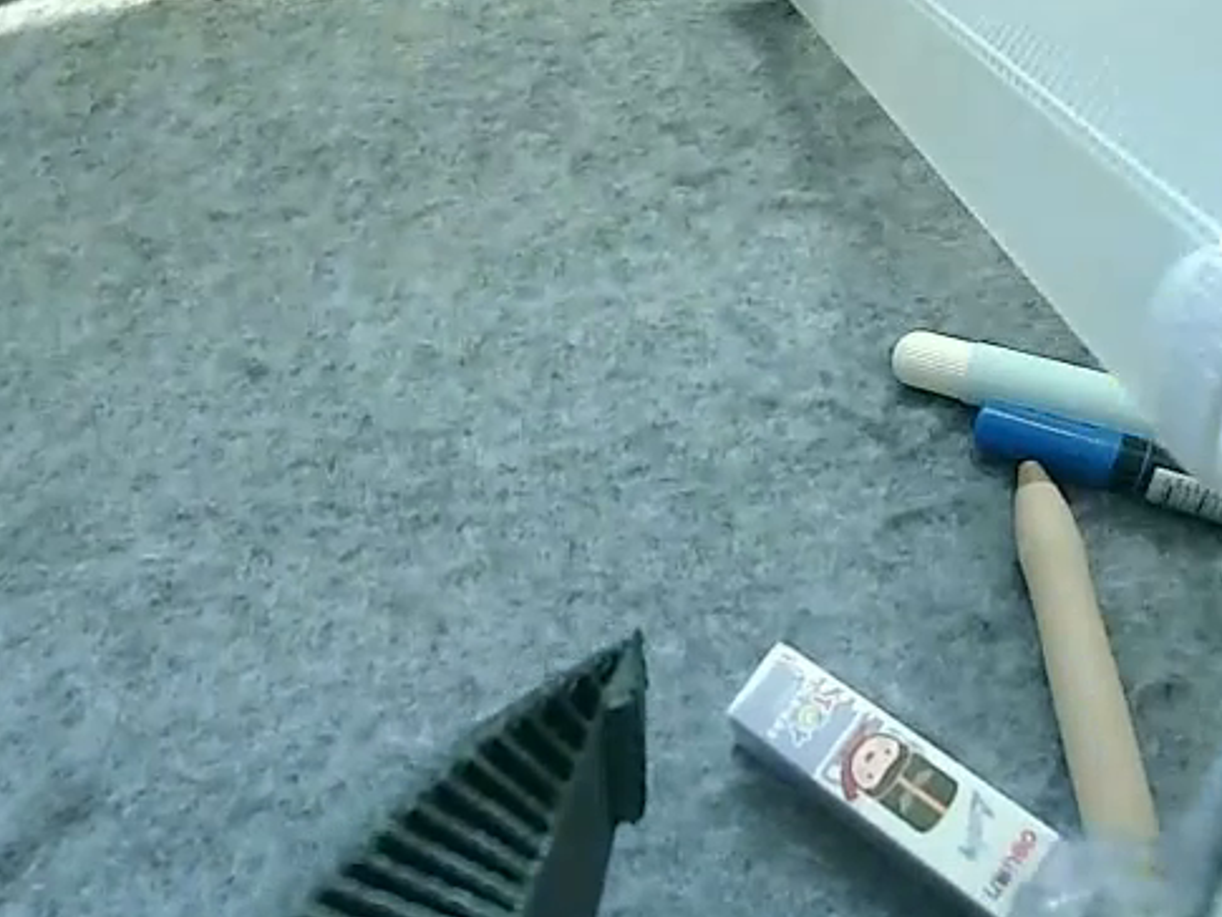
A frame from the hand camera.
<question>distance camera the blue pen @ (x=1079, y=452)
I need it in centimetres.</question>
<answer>Close to 20.7 centimetres.</answer>
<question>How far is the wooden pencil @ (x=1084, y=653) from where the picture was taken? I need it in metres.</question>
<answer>I'd say 0.188 metres.</answer>
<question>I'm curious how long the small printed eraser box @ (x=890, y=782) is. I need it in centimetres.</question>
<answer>It comes to about 5.0 centimetres.</answer>
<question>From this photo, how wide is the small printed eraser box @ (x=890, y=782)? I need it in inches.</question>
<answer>About 0.7 inches.</answer>
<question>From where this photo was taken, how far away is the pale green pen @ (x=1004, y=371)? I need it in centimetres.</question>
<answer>Approximately 21.7 centimetres.</answer>
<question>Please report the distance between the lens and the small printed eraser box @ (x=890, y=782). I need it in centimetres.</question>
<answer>That's 17.4 centimetres.</answer>
